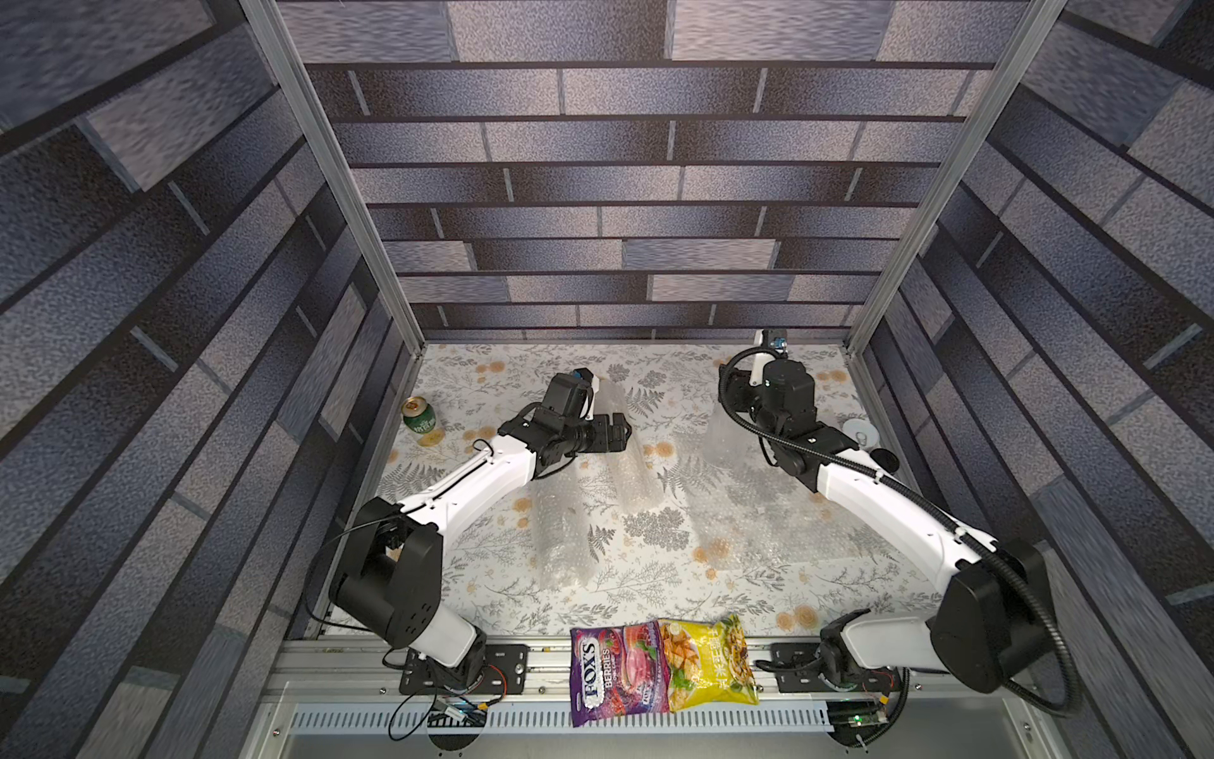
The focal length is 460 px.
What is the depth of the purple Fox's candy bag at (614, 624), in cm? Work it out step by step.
True span ≈ 14.9 cm
Endpoints: (570, 628), (657, 619)
Span in the image = √((657 - 570)² + (628 - 619)²) = 87 px
Distance from the camera = focal length · true span / span in the image = 460 · 14.9 / 87 = 78.8 cm
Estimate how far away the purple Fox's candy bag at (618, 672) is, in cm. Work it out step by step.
True span ≈ 15.7 cm
Endpoints: (570, 677), (666, 668)
Span in the image = √((666 - 570)² + (677 - 668)²) = 96 px
Distance from the camera = focal length · true span / span in the image = 460 · 15.7 / 96 = 75.2 cm
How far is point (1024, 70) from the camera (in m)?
0.754
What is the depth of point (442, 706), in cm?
72.1
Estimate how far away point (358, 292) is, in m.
1.009
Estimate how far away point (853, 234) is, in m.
1.039
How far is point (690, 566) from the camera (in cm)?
86.4
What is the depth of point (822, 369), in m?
1.185
